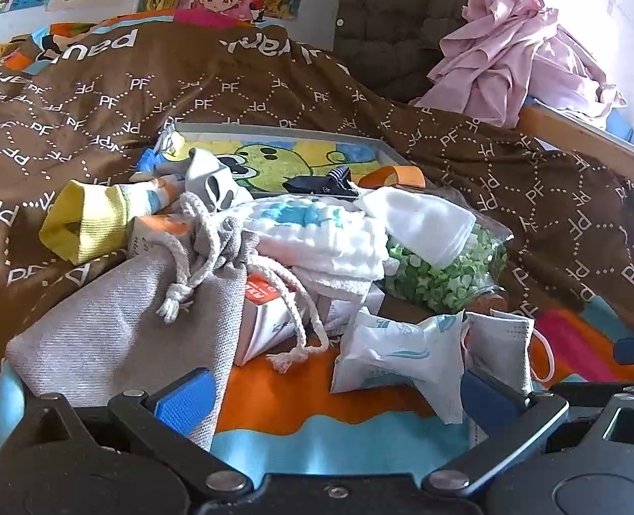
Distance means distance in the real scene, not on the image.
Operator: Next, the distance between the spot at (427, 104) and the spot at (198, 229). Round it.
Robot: 65 cm
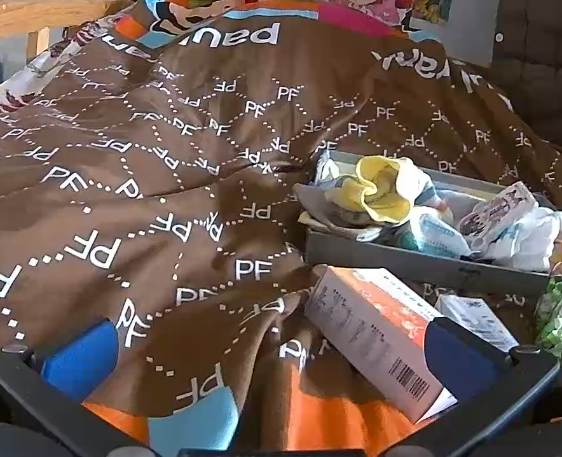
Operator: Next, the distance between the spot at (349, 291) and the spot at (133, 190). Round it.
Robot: 20 cm
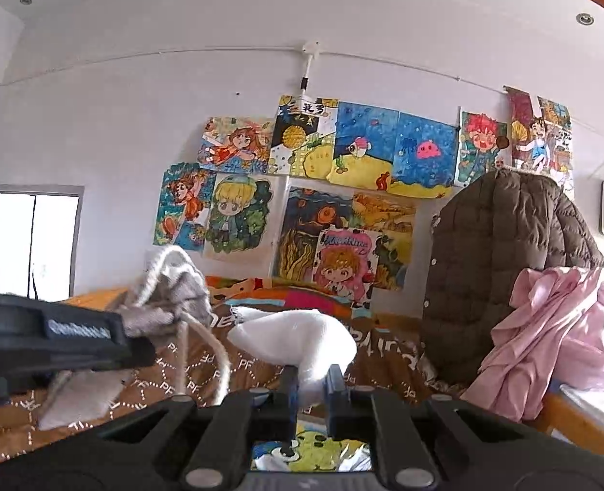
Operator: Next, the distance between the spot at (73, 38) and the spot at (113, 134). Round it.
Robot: 89 cm
